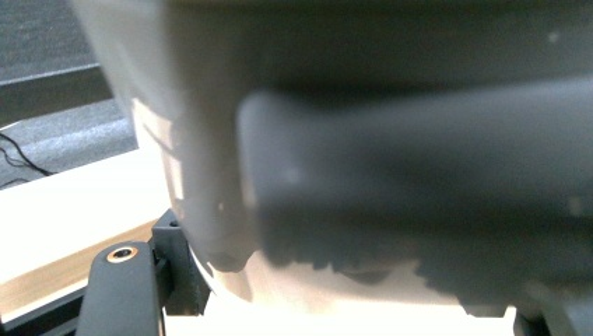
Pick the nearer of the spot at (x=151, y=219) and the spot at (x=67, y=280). the spot at (x=67, y=280)
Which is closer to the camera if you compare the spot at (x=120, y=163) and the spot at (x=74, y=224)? the spot at (x=74, y=224)
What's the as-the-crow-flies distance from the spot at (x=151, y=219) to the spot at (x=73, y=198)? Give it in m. 0.107 m
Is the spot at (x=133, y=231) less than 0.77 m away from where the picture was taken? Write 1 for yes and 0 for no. 1
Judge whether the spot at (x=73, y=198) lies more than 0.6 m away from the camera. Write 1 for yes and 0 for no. 0
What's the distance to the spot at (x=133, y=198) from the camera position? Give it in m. 0.356 m
